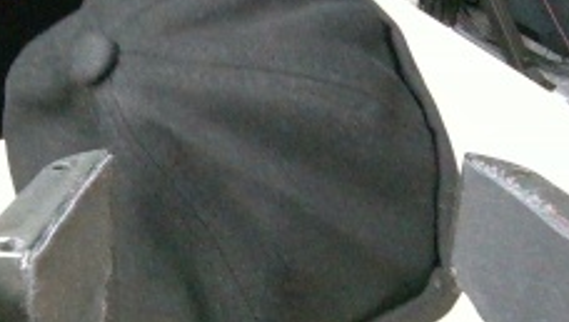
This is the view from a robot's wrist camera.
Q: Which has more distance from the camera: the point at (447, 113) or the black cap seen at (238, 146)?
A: The point at (447, 113)
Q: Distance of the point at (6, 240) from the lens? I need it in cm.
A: 6.6 cm
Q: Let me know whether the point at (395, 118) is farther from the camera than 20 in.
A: No
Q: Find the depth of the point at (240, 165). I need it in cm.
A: 15.8 cm
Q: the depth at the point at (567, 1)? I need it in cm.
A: 135.0 cm
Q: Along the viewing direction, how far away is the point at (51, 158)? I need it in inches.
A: 7.2 in
